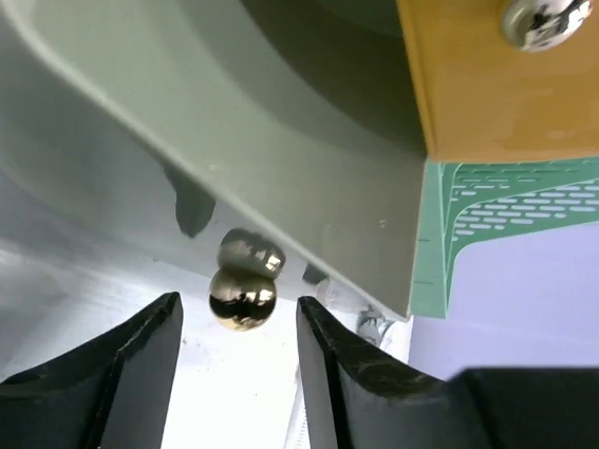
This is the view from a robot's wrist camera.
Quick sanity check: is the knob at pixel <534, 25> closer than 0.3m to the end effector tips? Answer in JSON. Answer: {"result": true}
